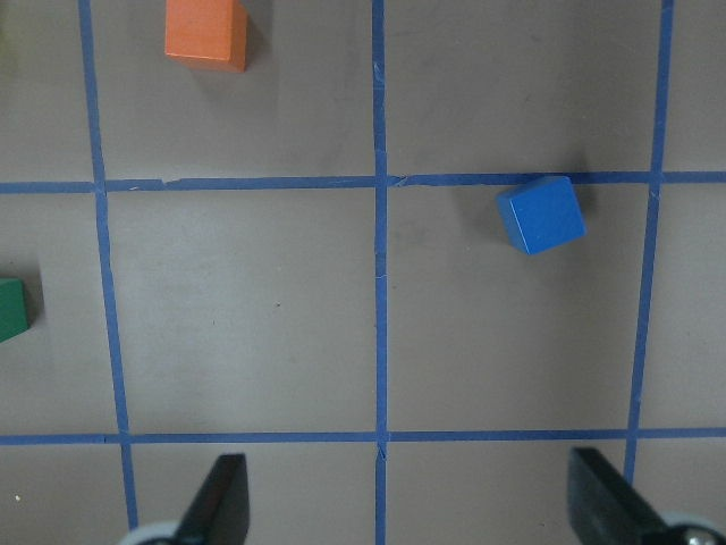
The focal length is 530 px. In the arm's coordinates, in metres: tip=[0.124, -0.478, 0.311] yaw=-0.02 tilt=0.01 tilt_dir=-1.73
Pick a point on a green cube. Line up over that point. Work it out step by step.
Green cube: pixel (14, 318)
Going straight down, the gripper lands at: (382, 297)
Offset right in the picture ≈ -0.322 m
Offset up in the picture ≈ -0.008 m
Picture right, in the arm's axes = (cos(yaw), sin(yaw)) = (cos(-0.02), sin(-0.02)) = (1.000, -0.020)
Picture up, in the arm's axes = (-sin(yaw), cos(yaw)) = (0.020, 1.000)
Move = offset right × picture right + offset up × picture up = -0.322 × (1.000, -0.020) + (-0.008) × (0.020, 1.000) = (-0.322, -0.002) m
Goal = tip + move = (0.124, -0.478) + (-0.322, -0.002) = (-0.198, -0.480) m
Distance to move = √((-0.322)² + (-0.002)²) = 0.322 m
Lined up already (within 0.02 m)? 0.322 ≥ 0.02, so no
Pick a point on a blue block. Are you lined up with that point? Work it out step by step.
Blue block: pixel (540, 210)
Going straight down, the gripper lands at: (382, 297)
Offset right in the picture ≈ 0.123 m
Offset up in the picture ≈ 0.074 m
Picture right, in the arm's axes = (cos(yaw), sin(yaw)) = (cos(-0.02), sin(-0.02)) = (1.000, -0.020)
Picture up, in the arm's axes = (-sin(yaw), cos(yaw)) = (0.020, 1.000)
Move = offset right × picture right + offset up × picture up = 0.123 × (1.000, -0.020) + 0.074 × (0.020, 1.000) = (0.124, 0.072) m
Goal = tip + move = (0.124, -0.478) + (0.124, 0.072) = (0.248, -0.406) m
Distance to move = √(0.124² + 0.072²) = 0.143 m
Lined up (within 0.02 m)? 0.143 ≥ 0.02, so no
